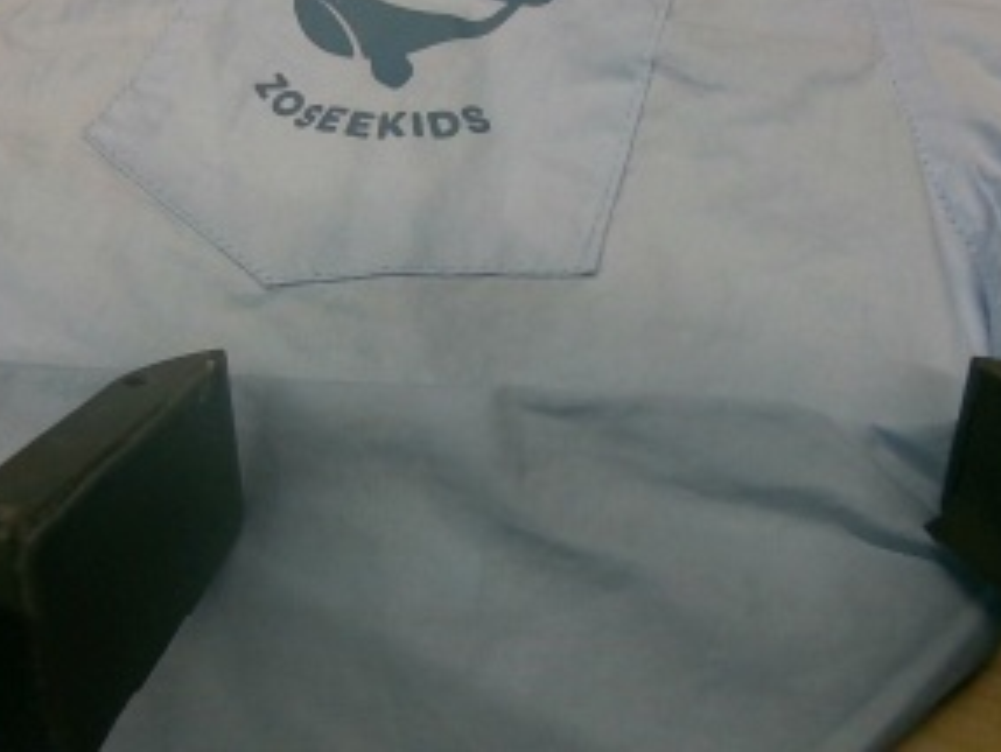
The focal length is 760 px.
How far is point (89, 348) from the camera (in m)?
0.11
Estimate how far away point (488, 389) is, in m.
0.10
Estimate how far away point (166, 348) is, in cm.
10.2
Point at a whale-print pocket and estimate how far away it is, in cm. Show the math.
Location: (376, 113)
Edges: (117, 99), (642, 99)
Span in the image = 642 − 117 = 525 px
Real span ≈ 8.9 cm
Depth = focal length × real span ÷ span in the image = 760 × 8.9 ÷ 525 = 12.9 cm
